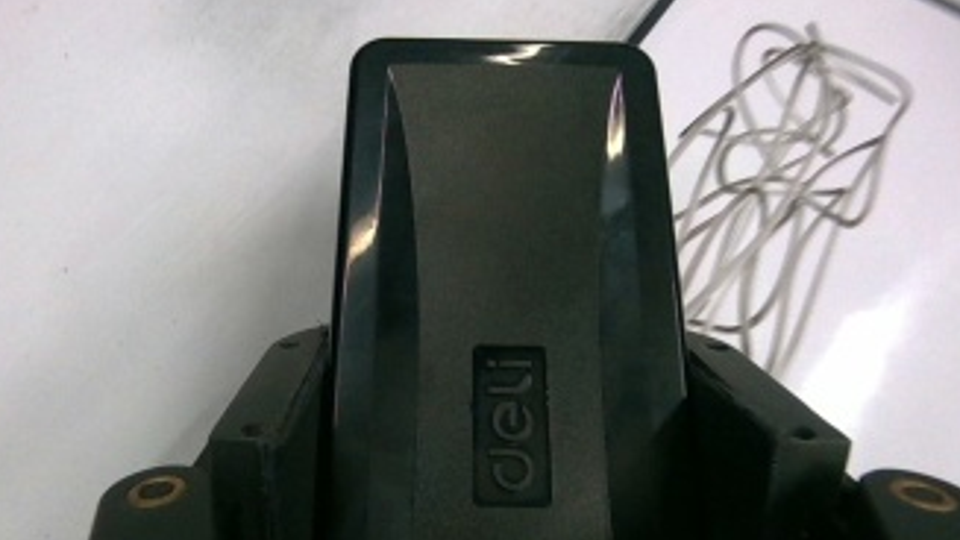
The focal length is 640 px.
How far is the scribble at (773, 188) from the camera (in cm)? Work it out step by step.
Actual span ~ 4.4 cm
Endpoints: (679, 139), (848, 228)
Span in pixels = sqrt((848 - 679)**2 + (228 - 139)**2) = 191 px
Distance from the camera = focal length * actual span / span in pixels = 640 * 4.4 / 191 = 14.7 cm
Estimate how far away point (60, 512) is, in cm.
12.5
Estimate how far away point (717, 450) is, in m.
0.074
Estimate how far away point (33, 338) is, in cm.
13.7
